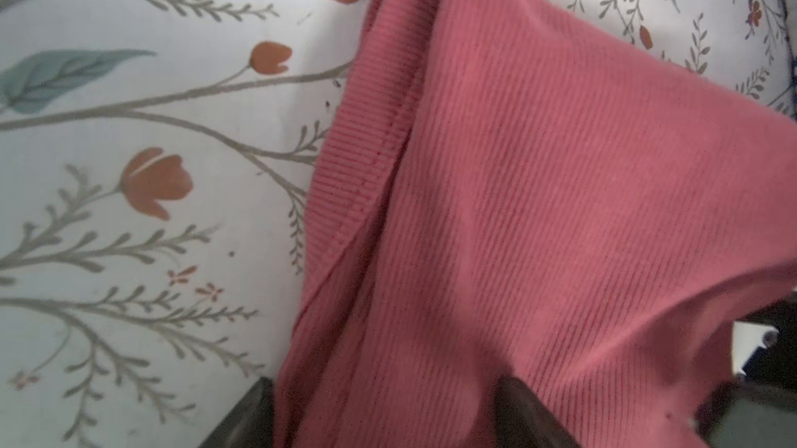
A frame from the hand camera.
In the camera picture, the jaws need to travel toward the red cloth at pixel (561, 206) by going up.
Laterally, the red cloth lies away from the gripper tips by 4.7 centimetres to the right.
Along the gripper's pointing direction, the red cloth lies ahead of the fingertips by 2.3 centimetres.
